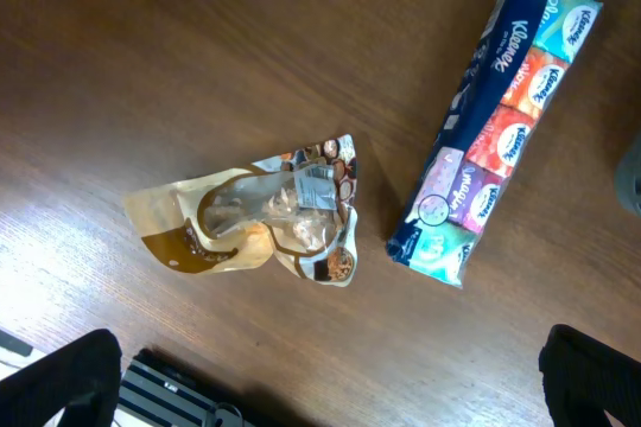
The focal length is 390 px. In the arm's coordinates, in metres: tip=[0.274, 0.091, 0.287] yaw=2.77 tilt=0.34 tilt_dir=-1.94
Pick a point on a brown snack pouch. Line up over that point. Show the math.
Brown snack pouch: at (267, 208)
Going straight down, the gripper lands at: (348, 218)
Error right in the picture ≈ -0.075 m
Error up in the picture ≈ 0.008 m
Picture right, in the arm's axes = (cos(yaw), sin(yaw)) = (cos(2.77), sin(2.77)) = (-0.932, 0.363)
Picture up, in the arm's axes = (-sin(yaw), cos(yaw)) = (-0.363, -0.932)
Move = error right · picture right + error up · picture up = -0.075 · (-0.932, 0.363) + 0.008 · (-0.363, -0.932) = (0.067, -0.035) m
Goal = tip + move = (0.274, 0.091) + (0.067, -0.035) = (0.341, 0.056) m
Distance to move = √(0.067² + (-0.035)²) = 0.076 m
Lined up already (within 0.02 m)? 0.076 ≥ 0.02, so no
